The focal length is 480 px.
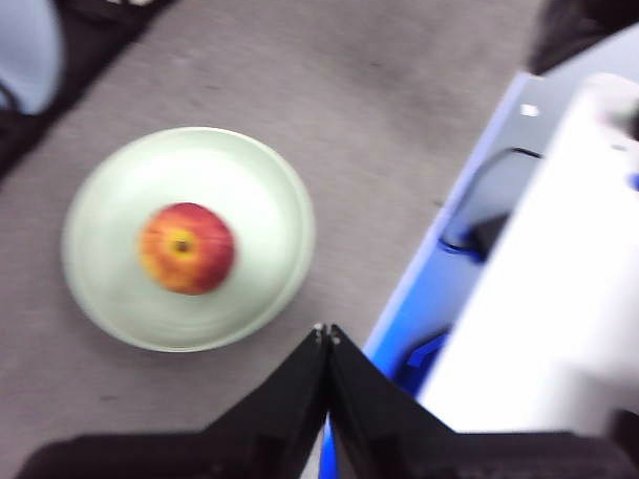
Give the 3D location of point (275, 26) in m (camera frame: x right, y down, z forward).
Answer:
(-0.046, -0.221, 0.500)

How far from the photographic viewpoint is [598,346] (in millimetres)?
368

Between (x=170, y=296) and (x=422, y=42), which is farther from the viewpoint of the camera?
(x=422, y=42)

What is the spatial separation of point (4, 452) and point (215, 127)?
32.0cm

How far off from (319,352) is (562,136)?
407 millimetres

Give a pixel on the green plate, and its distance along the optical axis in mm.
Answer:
(261, 202), 421 mm

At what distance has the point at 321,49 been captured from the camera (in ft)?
1.599

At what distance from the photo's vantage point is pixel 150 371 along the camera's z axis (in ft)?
1.245

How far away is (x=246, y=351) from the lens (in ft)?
1.251

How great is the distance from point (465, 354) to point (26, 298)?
1.203 feet

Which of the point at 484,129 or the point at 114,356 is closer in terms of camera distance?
the point at 114,356

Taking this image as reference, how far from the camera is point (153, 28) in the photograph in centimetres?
50.4

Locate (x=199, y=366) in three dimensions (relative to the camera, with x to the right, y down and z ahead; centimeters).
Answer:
(-9.5, 10.1, 37.9)

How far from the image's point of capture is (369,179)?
1.418 feet

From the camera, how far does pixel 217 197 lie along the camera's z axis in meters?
0.426

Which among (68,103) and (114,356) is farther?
(68,103)

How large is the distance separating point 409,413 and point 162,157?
39.2 centimetres

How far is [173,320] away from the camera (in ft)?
1.284

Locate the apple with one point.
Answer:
(188, 247)
